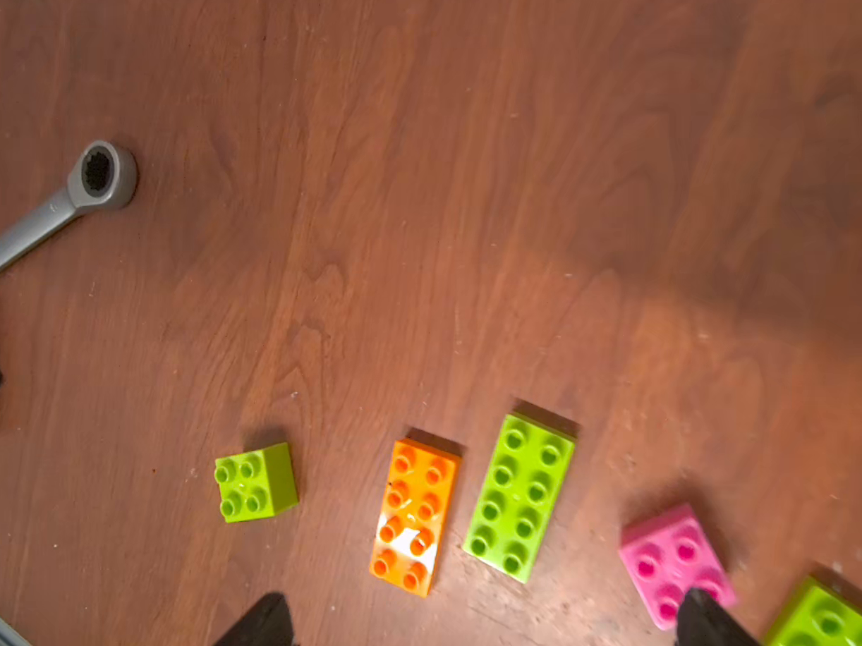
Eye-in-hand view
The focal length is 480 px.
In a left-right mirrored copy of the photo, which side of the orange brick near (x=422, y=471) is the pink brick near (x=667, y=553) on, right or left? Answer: Left.
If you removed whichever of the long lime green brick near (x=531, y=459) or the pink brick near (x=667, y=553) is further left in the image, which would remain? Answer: The pink brick.
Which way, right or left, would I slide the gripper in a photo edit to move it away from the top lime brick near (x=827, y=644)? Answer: Left.
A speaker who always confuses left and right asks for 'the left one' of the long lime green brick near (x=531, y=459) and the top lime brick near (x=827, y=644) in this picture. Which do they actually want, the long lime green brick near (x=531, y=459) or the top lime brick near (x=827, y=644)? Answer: The top lime brick.
